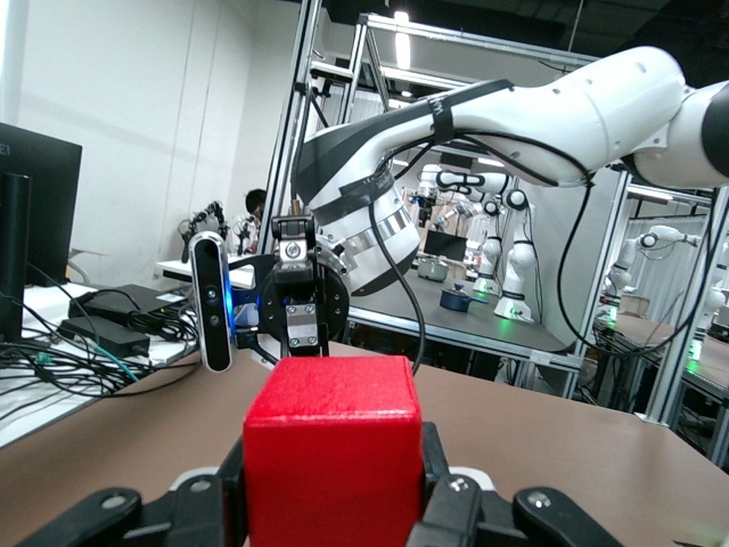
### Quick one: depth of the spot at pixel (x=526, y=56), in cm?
182.7 centimeters

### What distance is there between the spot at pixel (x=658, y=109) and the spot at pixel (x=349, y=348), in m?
0.851 meters

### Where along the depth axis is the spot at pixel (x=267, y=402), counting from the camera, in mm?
126 millimeters

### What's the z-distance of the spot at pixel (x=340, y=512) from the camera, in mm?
119 millimeters

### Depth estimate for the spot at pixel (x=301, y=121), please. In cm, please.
130.8 centimeters

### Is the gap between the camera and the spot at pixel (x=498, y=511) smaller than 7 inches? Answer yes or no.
yes

